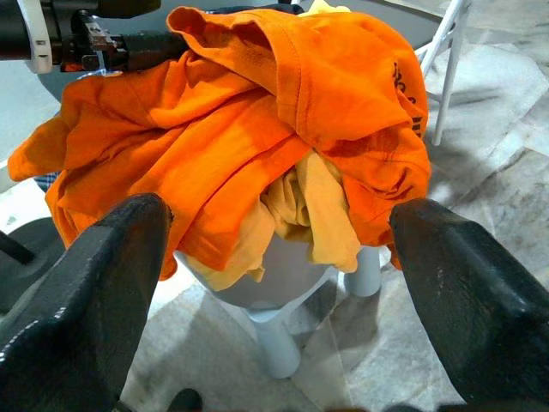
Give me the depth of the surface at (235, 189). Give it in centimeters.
24.0cm
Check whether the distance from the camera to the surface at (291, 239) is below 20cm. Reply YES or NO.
NO
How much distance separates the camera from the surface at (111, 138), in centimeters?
27.2cm
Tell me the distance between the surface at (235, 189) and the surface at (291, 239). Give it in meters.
0.069m
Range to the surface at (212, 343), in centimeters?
79.1cm
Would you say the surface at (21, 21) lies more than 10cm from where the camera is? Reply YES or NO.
YES
